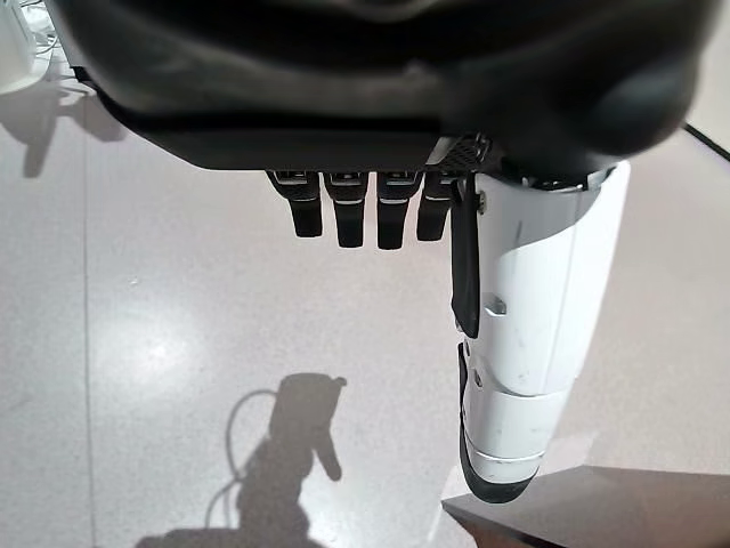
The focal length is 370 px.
Prompt: Which one's nearer, pixel x=342, y=521 or pixel x=250, y=338? Reply in plain English.
Response: Looks like pixel x=342, y=521.

Prompt: Which one is less deep in the scene, pixel x=319, y=489 or pixel x=80, y=211? Reply in plain English.
Response: It's pixel x=319, y=489.

Prompt: How far does pixel x=659, y=224 lie from the point of view of this shot, in m? Reply in plain English.
Response: Estimated at 0.940 m.

Prompt: Estimate how far from the lens pixel x=218, y=322 is. Use m. Reply in plain English.
Response: Maybe 0.616 m.

